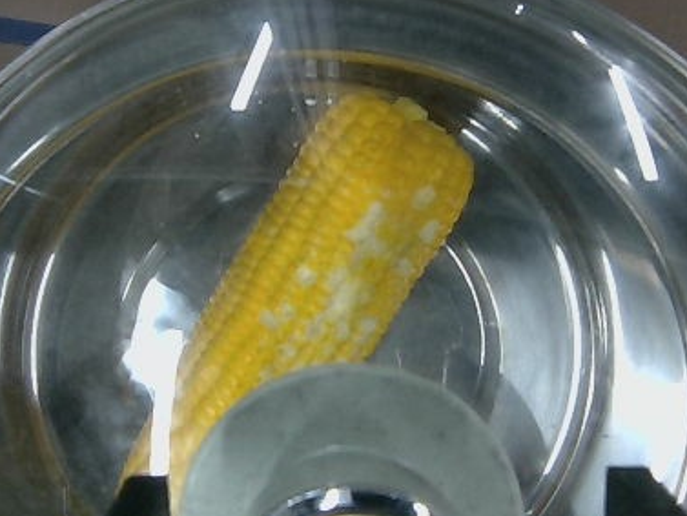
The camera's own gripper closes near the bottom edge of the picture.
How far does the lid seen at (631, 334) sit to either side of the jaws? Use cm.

8.6 cm right.

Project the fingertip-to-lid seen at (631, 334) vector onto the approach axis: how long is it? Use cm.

11.0 cm.

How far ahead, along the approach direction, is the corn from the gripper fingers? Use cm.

8.4 cm.

